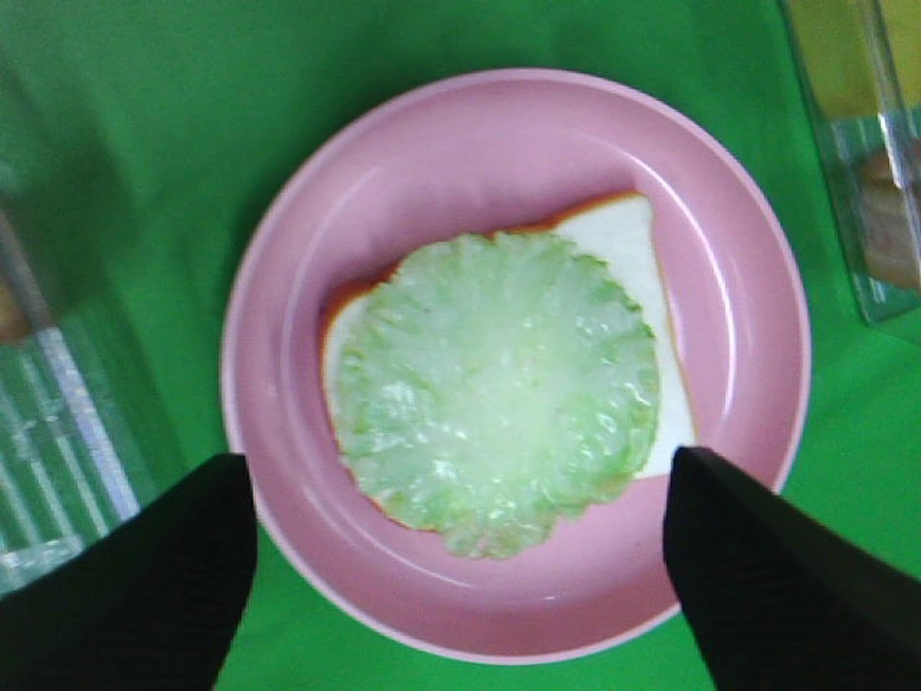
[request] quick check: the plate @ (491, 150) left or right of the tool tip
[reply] right
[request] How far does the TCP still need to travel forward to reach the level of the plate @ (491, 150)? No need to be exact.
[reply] approx. 15 centimetres
